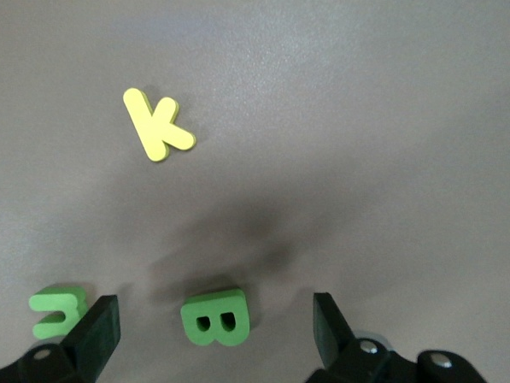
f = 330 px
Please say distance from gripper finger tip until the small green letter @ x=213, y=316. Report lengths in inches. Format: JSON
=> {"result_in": 0.4}
